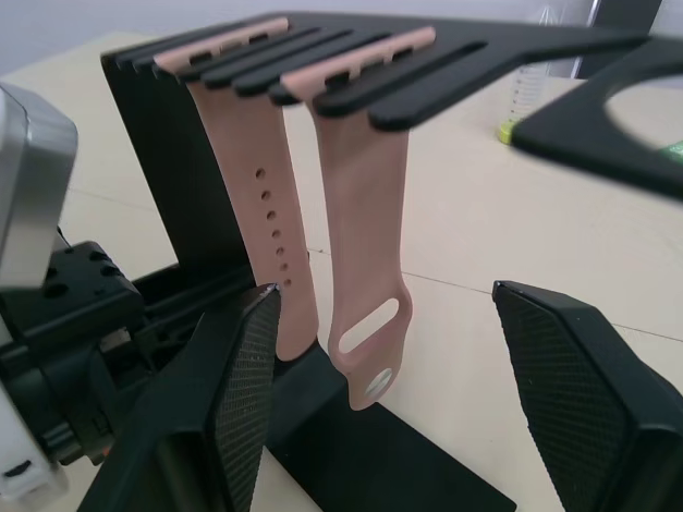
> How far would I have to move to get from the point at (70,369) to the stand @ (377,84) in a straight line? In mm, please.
99mm
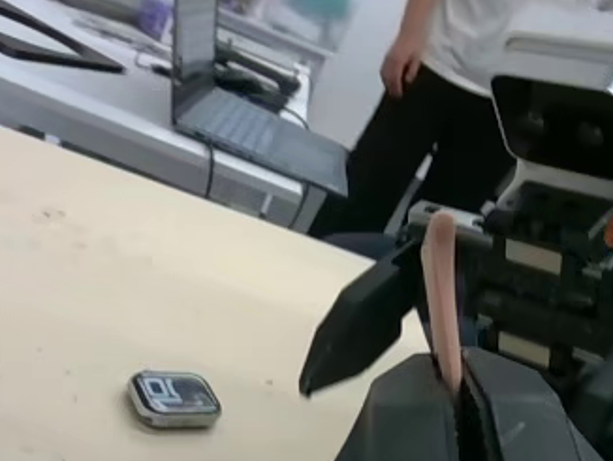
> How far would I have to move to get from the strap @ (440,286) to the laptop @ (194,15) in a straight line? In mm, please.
962mm
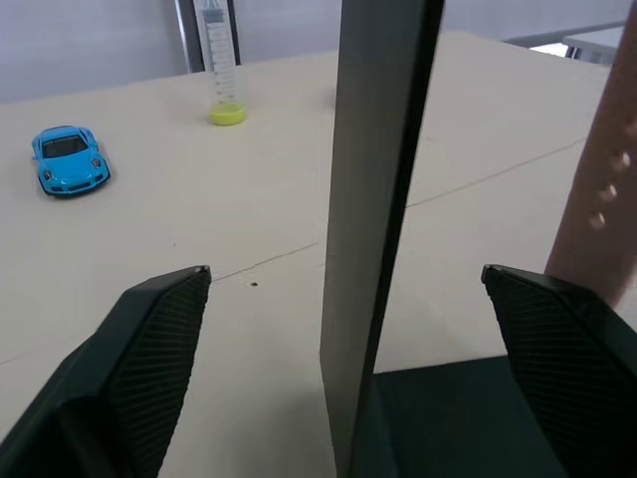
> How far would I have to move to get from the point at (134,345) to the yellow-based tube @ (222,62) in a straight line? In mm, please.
364mm
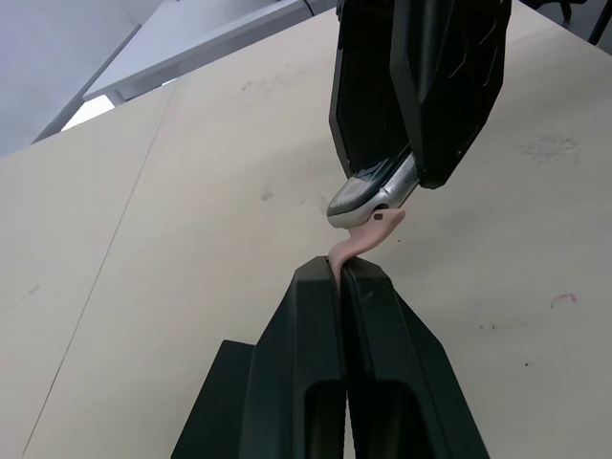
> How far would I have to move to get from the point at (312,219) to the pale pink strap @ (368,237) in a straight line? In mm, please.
165mm
